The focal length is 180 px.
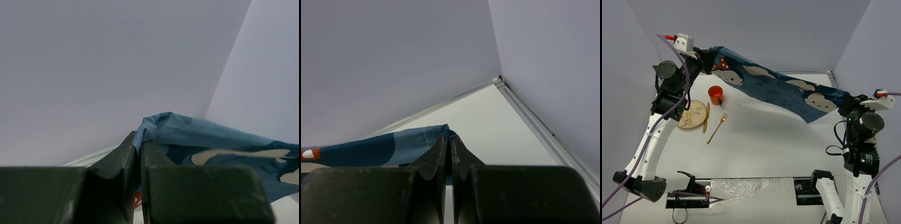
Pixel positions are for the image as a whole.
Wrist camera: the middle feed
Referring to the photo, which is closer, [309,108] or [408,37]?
[408,37]

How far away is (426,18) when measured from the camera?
22.89 inches

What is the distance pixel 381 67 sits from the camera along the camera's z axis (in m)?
0.649

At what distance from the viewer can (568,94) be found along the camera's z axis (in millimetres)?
427

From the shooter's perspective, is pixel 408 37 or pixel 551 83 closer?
pixel 551 83

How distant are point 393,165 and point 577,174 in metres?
0.147

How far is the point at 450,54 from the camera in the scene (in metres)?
0.687

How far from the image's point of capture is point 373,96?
0.719 metres

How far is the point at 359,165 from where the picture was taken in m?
0.157

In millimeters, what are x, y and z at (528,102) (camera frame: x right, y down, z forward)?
(290, -33, 673)

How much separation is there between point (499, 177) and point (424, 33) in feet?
2.117

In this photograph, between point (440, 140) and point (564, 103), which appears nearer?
point (440, 140)

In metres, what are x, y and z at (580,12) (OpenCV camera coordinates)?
(0.215, -0.161, 0.297)

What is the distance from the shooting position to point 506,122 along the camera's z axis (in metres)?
0.629

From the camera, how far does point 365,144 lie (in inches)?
6.08

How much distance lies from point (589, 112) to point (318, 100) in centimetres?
82.7

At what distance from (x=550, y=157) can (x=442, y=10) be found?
543 millimetres
